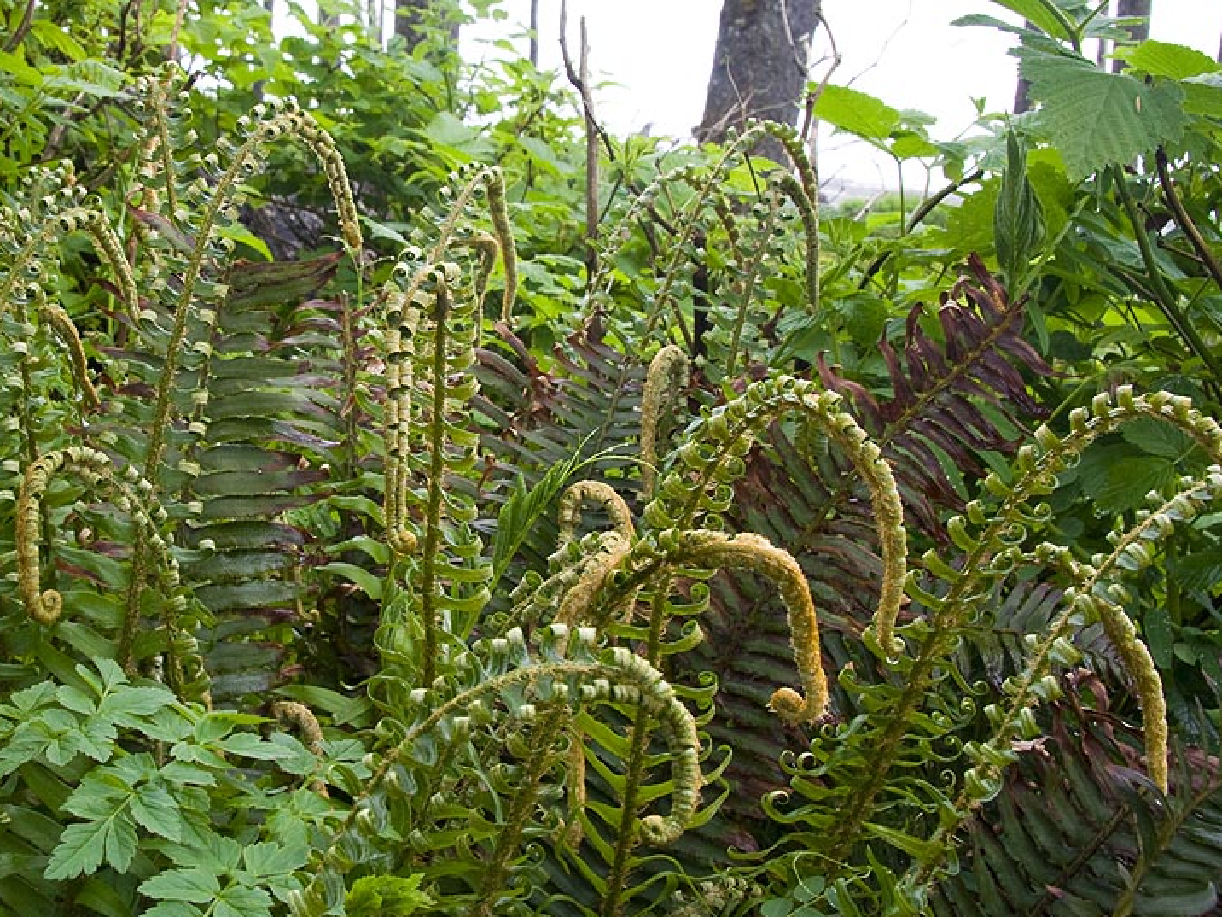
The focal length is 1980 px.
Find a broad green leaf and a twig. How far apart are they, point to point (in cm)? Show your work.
Broad green leaf: at (1099, 111), depth: about 192.5 cm
Twig: at (915, 221), depth: about 238.3 cm
Gap in the image plane: about 8.6 cm
Depth gap = 238.3 - 192.5 = 45.8 cm
Distance = sqrt(gap in the image plane^2 + depth gap^2) = sqrt(8.6^2 + 45.8^2) = 46.6 cm
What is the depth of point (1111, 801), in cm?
162.9
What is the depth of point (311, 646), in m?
1.95
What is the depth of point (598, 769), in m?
1.63
